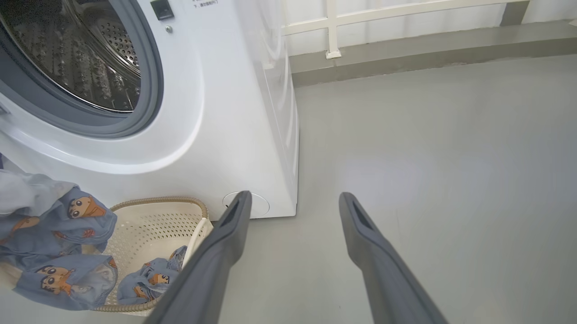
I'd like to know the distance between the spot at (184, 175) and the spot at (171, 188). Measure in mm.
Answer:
approximately 62 millimeters
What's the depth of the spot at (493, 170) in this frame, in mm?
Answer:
approximately 509 millimeters
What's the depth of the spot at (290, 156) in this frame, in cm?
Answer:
approximately 46.6 centimeters
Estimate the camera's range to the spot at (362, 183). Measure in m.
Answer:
approximately 0.560 meters
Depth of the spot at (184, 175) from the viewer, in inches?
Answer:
approximately 17.0 inches
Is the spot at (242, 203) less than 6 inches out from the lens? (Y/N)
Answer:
Y
